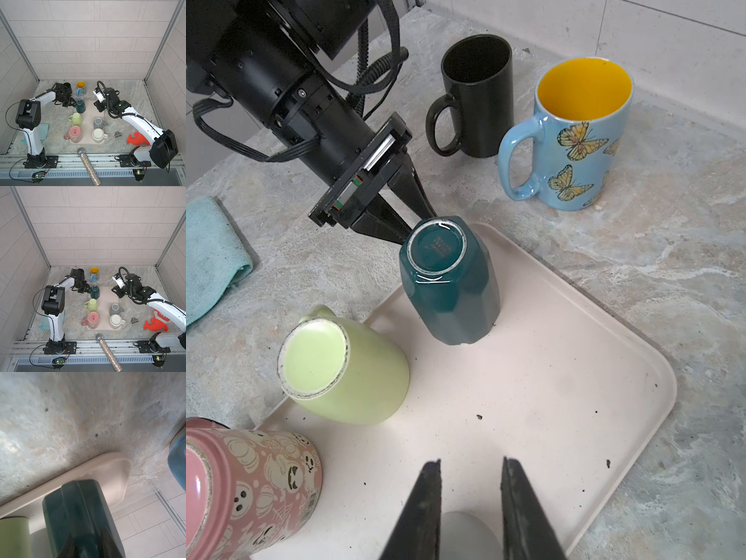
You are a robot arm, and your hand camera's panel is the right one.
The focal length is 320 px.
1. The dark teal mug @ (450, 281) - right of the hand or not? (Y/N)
N
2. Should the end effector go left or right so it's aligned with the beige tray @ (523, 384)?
That's right.
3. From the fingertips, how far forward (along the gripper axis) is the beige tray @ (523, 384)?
About 17.5 cm.
